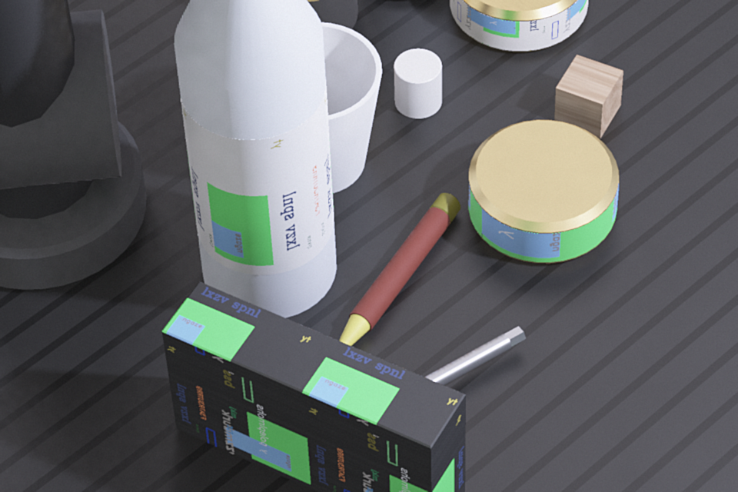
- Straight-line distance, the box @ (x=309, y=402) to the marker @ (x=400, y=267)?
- Around 0.16 meters.
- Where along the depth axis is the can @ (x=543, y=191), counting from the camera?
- Estimated at 1.38 meters.
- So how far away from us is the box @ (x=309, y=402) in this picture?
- Maybe 1.24 meters.
